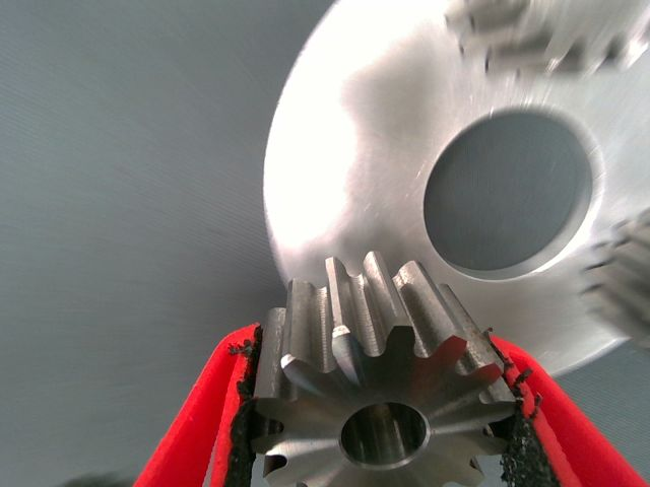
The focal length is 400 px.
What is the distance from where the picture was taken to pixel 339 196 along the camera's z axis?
0.350 ft

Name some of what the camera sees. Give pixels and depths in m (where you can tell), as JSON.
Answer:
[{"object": "larger gear", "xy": [382, 405]}, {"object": "plate", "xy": [355, 152], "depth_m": 0.103}]

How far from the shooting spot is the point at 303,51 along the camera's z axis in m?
0.094

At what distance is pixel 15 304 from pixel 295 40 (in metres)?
0.113

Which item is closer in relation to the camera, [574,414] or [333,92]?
[574,414]

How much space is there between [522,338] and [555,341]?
1.2 centimetres

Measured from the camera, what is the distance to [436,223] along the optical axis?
118 mm

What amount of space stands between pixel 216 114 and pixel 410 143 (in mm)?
51

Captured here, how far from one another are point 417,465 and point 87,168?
0.108 metres

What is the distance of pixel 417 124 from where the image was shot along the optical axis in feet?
0.332

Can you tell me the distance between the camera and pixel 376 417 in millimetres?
80

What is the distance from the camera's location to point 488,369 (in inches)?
2.75

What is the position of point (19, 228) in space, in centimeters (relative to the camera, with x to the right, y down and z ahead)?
(-8.8, -0.6, 11.1)

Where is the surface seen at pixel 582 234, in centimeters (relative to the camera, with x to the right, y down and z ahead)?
(7.5, -0.4, 11.8)

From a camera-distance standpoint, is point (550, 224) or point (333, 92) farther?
point (550, 224)

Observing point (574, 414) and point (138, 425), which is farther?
point (138, 425)

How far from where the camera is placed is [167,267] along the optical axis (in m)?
0.118

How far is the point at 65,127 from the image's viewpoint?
102mm
